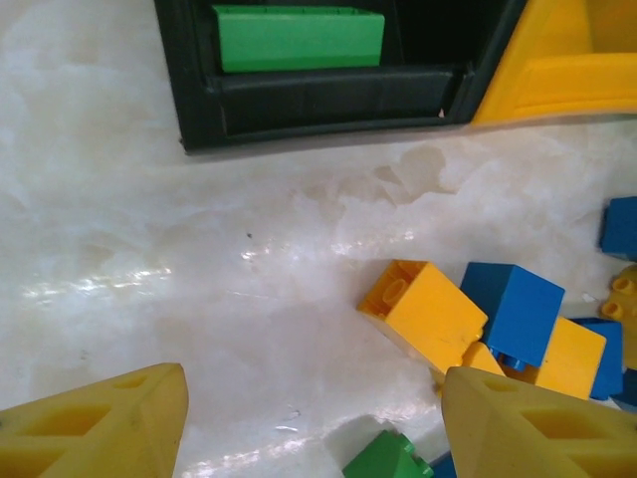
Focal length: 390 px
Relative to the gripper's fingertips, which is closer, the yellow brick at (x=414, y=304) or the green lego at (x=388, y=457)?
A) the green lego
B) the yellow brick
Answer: B
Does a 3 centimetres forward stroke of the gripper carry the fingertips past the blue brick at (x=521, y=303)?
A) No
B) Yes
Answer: A
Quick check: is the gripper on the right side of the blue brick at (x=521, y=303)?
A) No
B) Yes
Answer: A
